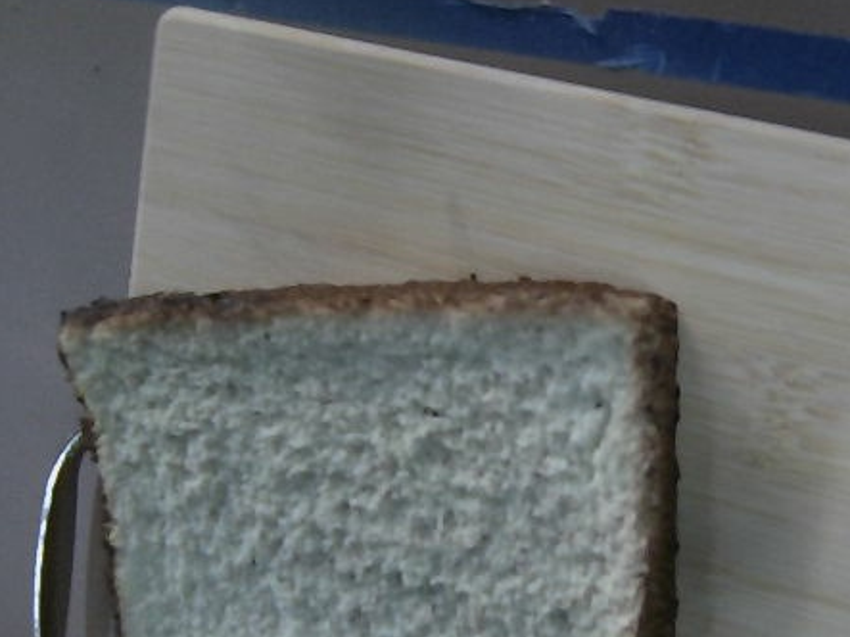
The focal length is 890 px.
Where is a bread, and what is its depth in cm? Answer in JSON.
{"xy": [390, 497], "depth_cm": 14.7}
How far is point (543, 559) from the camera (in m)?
0.144
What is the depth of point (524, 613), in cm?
14.7
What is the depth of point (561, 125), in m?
0.144
